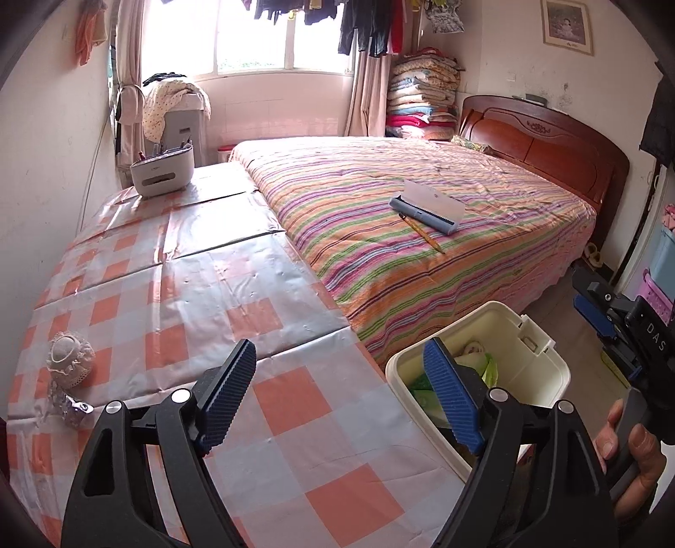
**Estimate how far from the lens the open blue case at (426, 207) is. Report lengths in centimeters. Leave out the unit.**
51.0

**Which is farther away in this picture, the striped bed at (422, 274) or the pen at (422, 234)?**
pen

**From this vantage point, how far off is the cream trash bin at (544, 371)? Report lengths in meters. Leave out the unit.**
0.254

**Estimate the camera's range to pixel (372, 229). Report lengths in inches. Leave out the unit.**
18.3

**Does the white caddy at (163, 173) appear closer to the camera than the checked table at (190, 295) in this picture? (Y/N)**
N.

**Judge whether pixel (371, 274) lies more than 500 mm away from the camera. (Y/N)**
N.

